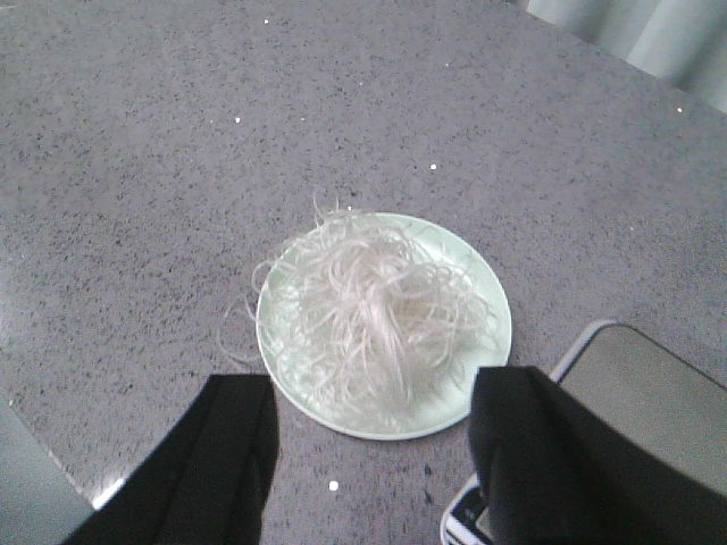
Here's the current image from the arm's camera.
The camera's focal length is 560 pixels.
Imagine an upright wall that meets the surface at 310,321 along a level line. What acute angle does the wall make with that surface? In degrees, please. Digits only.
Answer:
20
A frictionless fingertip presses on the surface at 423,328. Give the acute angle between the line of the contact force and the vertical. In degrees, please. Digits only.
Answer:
39
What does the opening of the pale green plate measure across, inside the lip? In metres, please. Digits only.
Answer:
0.17
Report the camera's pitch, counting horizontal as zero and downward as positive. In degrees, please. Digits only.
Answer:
58
